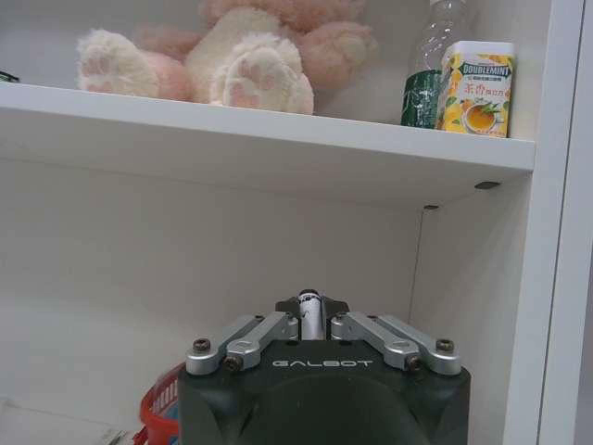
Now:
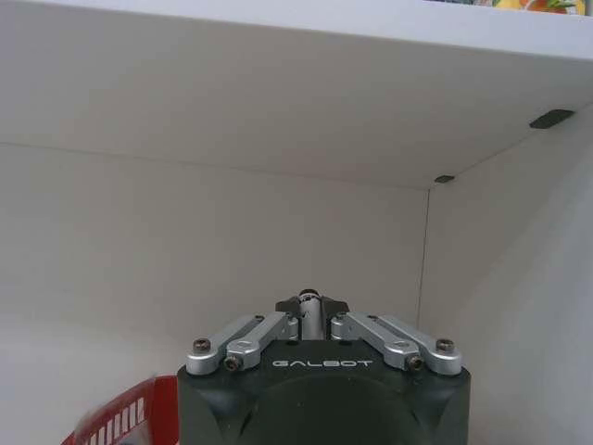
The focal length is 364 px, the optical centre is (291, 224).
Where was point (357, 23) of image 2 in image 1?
[342, 141]
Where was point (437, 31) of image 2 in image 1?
[393, 146]
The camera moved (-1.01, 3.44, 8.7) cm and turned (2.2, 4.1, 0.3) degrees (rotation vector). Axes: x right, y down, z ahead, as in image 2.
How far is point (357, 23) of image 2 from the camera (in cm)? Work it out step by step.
Same point in image 1: (342, 141)
Lens distortion: small
Without the rotation = (342, 141) rotated by (-2.2, -4.1, -0.3) degrees = (315, 156)
Disparity in y = 156 - 23 = 133 px
Pixels from centre = 156 - 224 = -68 px
Depth = (focal length · move down - pixels from centre · move ahead) / disparity = (364 · 3.44 - (-68) · 8.7) / 133 = (1252.16 - (-591.6)) / 133 = 1843.76 / 133 = 13.9 cm
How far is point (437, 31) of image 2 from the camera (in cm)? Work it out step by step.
Same point in image 1: (393, 146)
Lens distortion: small
Without the rotation = (393, 146) rotated by (-2.2, -4.1, -0.3) degrees = (364, 161)
Disparity in y = 161 - 31 = 130 px
Pixels from centre = 161 - 224 = -63 px
Depth = (focal length · move down - pixels from centre · move ahead) / disparity = (364 · 3.44 - (-63) · 8.7) / 130 = (1252.16 - (-548.1)) / 130 = 1800.26 / 130 = 13.8 cm
